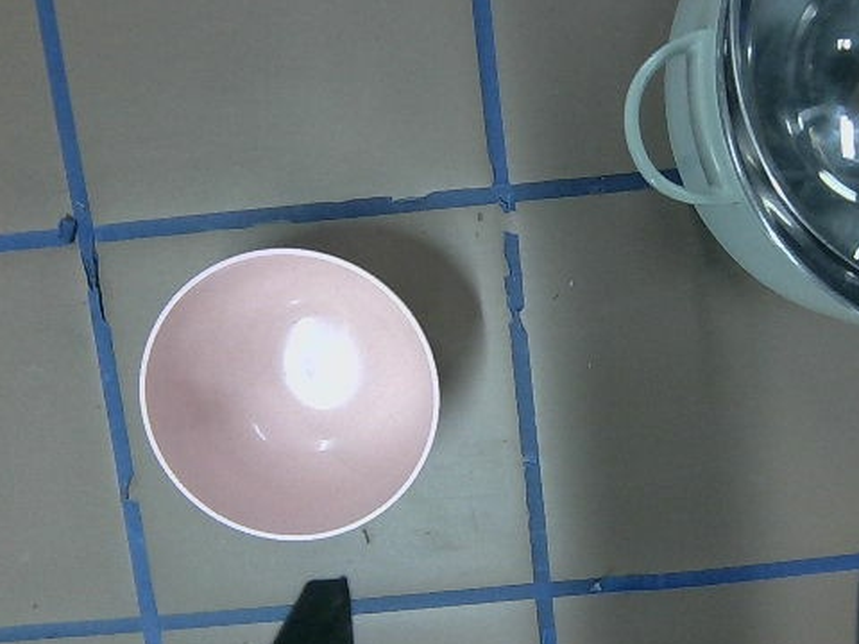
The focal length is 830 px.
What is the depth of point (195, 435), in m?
0.437
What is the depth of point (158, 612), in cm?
49.9
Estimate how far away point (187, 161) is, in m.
0.462
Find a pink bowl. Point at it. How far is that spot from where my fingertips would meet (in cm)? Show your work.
Where the fingertips would meet: at (598, 597), depth ≈ 16.0 cm
Pink bowl: at (289, 376), depth ≈ 46.9 cm
Forward = object depth - fingertip depth = 46.9 - 16.0 = 30.9 cm
Right of the fingertips ≈ -15.1 cm
Down from the fingertips ≈ -1.4 cm
Straight-line distance = √(forward² + right² + down²) = √(30.9² + (-15.1)² + (-1.4)²) = 34.4 cm
